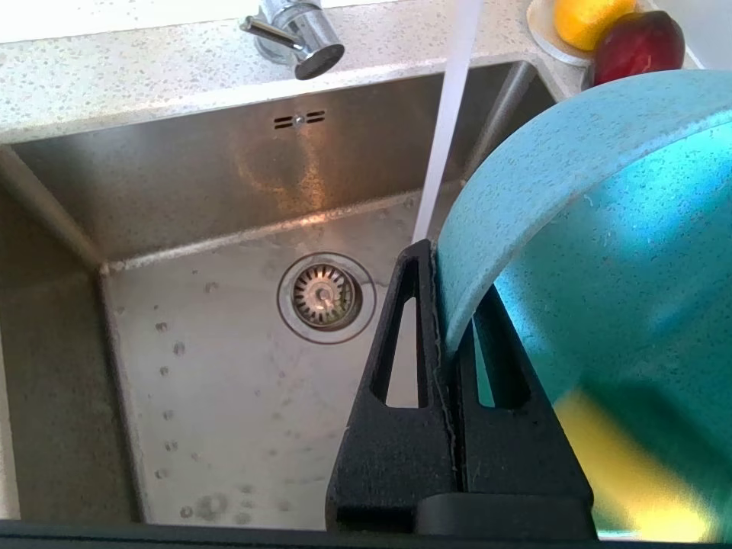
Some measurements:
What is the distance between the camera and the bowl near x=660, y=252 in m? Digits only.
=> 0.145
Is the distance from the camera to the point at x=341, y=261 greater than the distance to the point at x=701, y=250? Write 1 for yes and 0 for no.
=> 1
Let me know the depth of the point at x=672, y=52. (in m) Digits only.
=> 0.407
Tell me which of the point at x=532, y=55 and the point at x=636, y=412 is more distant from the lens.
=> point at x=532, y=55
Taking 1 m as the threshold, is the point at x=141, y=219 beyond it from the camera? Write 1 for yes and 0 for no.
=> 0
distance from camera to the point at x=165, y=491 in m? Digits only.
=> 0.483
